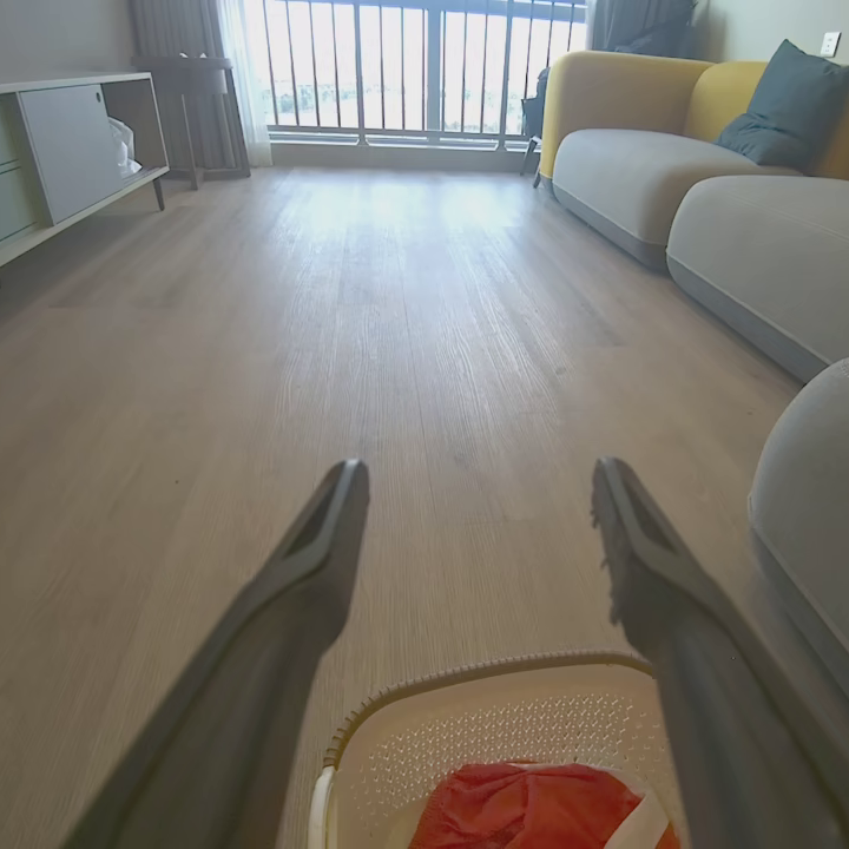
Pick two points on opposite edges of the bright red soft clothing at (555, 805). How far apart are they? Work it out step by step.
Actual span ≈ 18.3 cm
Endpoints: (427, 805), (637, 805)
Span in pixels = 637 − 427 = 210 px
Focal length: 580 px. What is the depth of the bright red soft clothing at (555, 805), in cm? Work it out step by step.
Distance = focal length × actual span ÷ span in pixels = 580 × 18.3 ÷ 210 = 50.5 cm
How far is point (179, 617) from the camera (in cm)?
67.5
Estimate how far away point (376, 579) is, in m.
0.73
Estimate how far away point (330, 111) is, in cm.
335.2
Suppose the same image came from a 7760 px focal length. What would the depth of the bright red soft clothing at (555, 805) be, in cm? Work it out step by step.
Distance = focal length × actual span ÷ span in pixels = 7760 × 18.3 ÷ 210 = 676.2 cm
